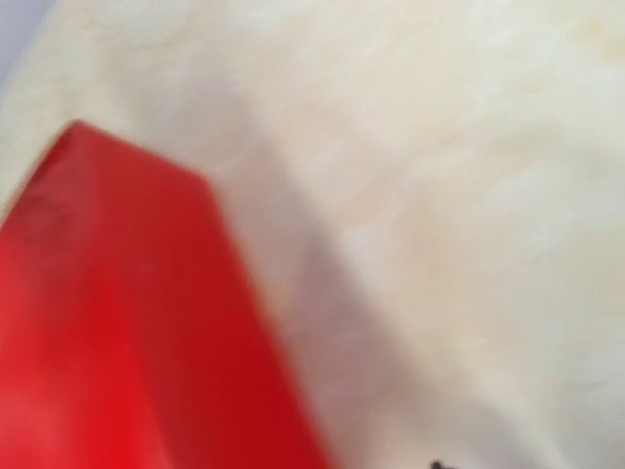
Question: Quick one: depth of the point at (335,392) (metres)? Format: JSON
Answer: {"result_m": 0.155}

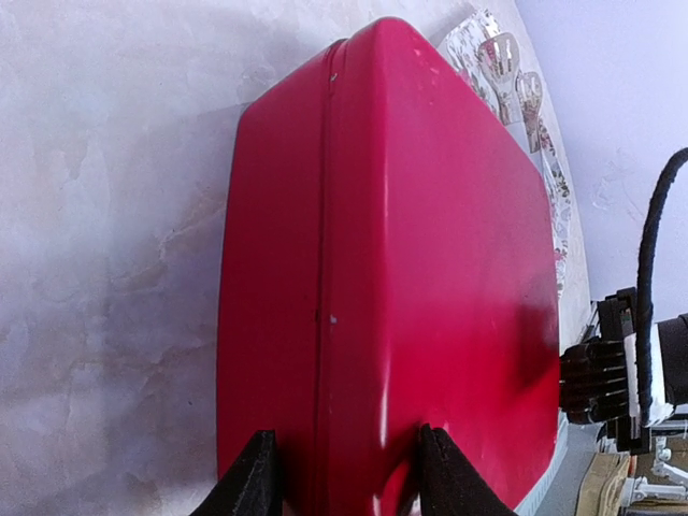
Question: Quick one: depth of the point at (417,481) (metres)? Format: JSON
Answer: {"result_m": 0.082}

